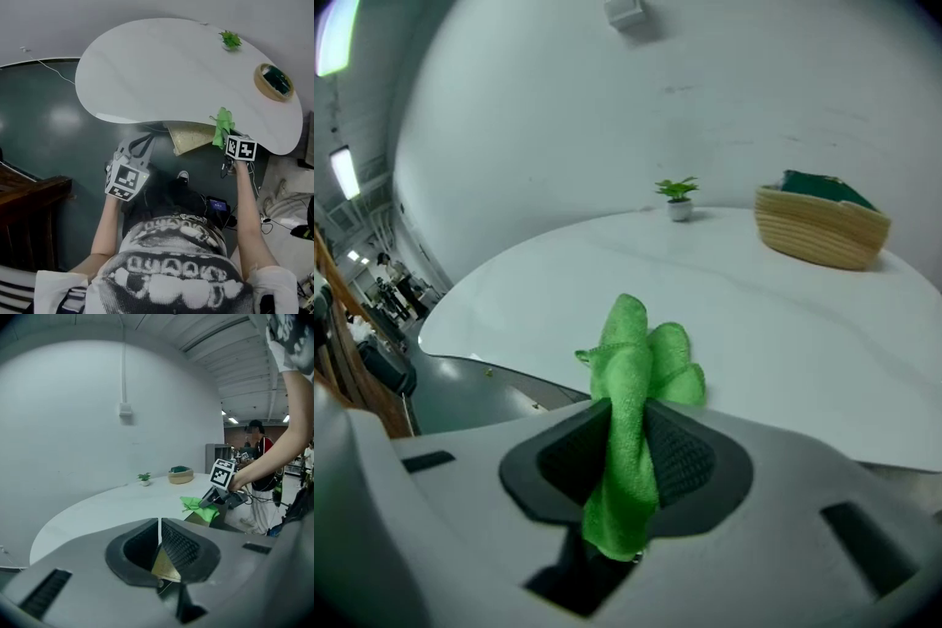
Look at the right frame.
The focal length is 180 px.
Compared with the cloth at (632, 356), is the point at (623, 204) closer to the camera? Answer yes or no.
no
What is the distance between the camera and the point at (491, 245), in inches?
I'd estimate 42.2 inches.
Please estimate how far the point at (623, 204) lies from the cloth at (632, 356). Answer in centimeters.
Straight line: 62.3 centimeters.
